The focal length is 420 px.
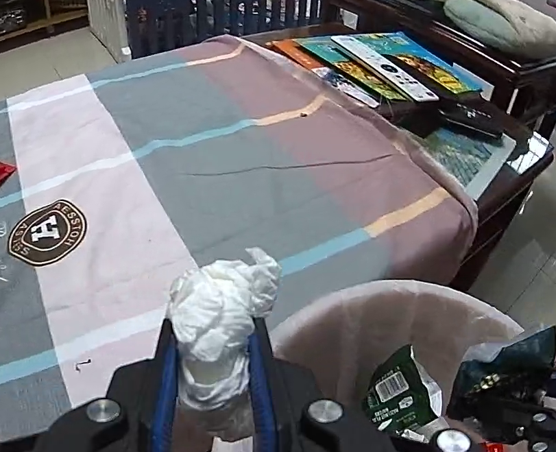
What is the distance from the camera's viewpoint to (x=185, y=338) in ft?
0.344

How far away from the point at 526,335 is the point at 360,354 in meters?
0.165

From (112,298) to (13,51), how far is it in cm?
226.7

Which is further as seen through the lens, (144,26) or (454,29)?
(144,26)

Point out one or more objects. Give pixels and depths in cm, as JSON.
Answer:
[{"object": "striped cloth-covered worktop", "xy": [159, 169], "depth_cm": 43.4}, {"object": "white plastic waste basket", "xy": [400, 298], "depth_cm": 33.7}, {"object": "crumpled white tissue wad", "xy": [221, 311], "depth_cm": 11.1}]

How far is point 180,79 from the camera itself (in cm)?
58.9

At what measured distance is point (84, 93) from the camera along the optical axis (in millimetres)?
549

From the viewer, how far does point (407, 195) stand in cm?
44.1

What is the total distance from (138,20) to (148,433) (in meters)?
1.745

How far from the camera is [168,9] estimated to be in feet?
5.015

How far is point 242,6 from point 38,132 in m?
1.511

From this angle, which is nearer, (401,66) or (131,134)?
(131,134)

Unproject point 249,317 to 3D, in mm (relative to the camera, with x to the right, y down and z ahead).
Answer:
(-8, 25, 114)

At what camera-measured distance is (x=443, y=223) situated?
416 millimetres

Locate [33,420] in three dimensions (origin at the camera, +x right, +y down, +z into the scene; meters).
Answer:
(-0.163, 0.136, 0.232)

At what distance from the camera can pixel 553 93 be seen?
2.783 ft

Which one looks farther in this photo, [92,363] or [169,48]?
[169,48]

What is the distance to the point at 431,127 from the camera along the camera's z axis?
1.853ft
